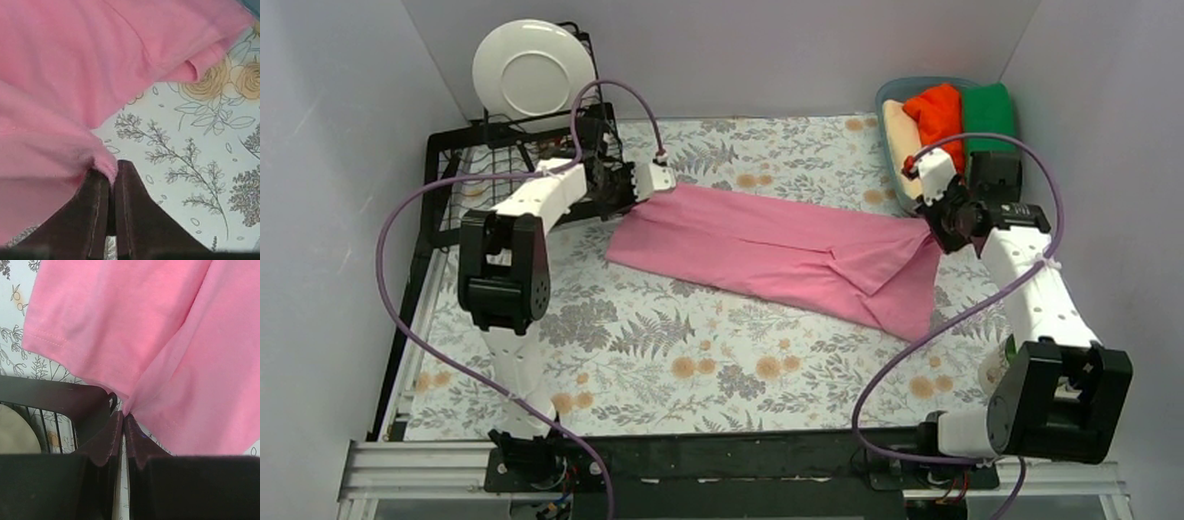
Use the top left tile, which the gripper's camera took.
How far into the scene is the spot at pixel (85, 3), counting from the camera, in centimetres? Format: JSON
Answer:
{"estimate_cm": 25.7}
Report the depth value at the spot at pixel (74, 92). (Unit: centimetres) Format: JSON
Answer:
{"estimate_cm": 26.8}
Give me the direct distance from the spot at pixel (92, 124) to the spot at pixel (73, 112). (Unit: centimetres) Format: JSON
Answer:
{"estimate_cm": 1.6}
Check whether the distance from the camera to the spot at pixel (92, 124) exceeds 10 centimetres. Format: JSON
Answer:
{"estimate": true}
